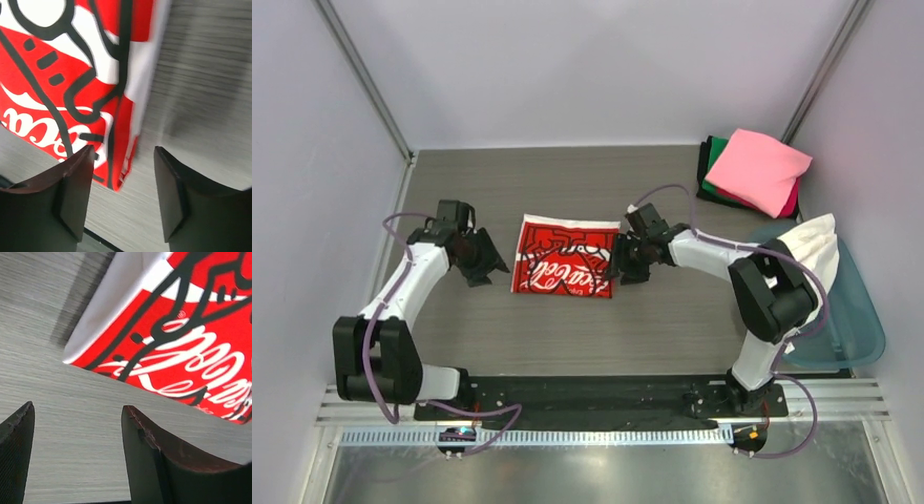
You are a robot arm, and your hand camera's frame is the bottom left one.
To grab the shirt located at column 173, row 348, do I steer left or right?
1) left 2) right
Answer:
2
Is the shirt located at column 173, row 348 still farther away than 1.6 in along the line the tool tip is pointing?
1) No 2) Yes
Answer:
2
